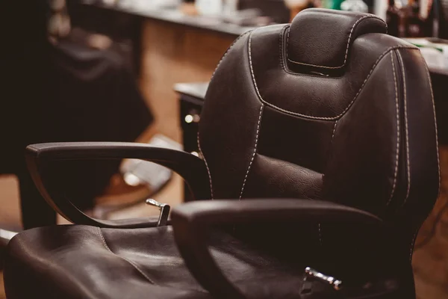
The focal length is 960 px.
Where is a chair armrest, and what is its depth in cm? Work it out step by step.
Pixel: (109, 151)
Edges: (30, 172), (206, 170)
Apparent span = √((206 − 30)² + (172 − 170)²) = 176 px
Actual span ≈ 38.4 cm
Depth = focal length × actual span ÷ apparent span = 960 × 38.4 ÷ 176 = 209.5 cm
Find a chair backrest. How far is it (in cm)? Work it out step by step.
Pixel: (323, 116)
Edges: (207, 92), (435, 143)
Apparent span = √((435 − 207)² + (143 − 92)²) = 234 px
Actual span ≈ 49.1 cm
Depth = focal length × actual span ÷ apparent span = 960 × 49.1 ÷ 234 = 201.4 cm
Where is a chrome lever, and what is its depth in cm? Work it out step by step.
Pixel: (323, 278)
Edges: (305, 269), (341, 285)
Apparent span = √((341 − 305)² + (285 − 269)²) = 39 px
Actual span ≈ 7.5 cm
Depth = focal length × actual span ÷ apparent span = 960 × 7.5 ÷ 39 = 184.6 cm
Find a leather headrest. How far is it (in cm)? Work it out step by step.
Pixel: (328, 36)
Edges: (287, 48), (382, 20)
Apparent span = √((382 − 287)² + (48 − 20)²) = 99 px
Actual span ≈ 21.0 cm
Depth = focal length × actual span ÷ apparent span = 960 × 21.0 ÷ 99 = 203.6 cm
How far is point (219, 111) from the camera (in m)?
2.22
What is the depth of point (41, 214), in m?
2.99
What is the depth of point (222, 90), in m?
2.21
